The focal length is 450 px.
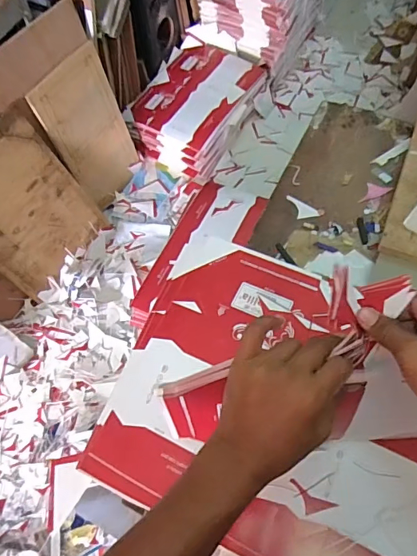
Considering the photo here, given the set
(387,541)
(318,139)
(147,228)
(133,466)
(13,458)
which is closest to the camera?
(387,541)

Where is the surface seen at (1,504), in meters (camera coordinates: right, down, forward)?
(-0.608, 0.667, 1.314)

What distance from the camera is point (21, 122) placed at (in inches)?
54.45

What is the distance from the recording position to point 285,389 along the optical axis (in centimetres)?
34.8

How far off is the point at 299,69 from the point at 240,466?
2255 mm

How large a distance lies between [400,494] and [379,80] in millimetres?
2058

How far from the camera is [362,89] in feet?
6.940

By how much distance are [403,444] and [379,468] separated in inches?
2.08

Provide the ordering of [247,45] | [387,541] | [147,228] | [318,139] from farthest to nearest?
[247,45] → [147,228] → [318,139] → [387,541]

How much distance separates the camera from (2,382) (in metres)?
1.454

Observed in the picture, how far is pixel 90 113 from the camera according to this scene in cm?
158.7

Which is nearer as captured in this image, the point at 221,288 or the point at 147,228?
the point at 221,288

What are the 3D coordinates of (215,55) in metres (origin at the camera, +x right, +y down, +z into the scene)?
(0.031, -1.002, 2.011)

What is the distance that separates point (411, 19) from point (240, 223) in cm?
176.4

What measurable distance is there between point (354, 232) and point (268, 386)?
1.896 ft

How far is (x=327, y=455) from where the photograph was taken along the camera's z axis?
1.932ft

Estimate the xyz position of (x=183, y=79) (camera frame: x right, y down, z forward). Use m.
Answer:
(-0.110, -0.866, 1.946)

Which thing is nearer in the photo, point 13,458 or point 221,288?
point 221,288

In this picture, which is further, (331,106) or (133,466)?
(331,106)

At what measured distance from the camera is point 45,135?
146.1 centimetres

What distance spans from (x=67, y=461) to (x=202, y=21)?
1.976m

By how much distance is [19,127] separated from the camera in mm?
1380

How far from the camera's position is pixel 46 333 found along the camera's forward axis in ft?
4.980
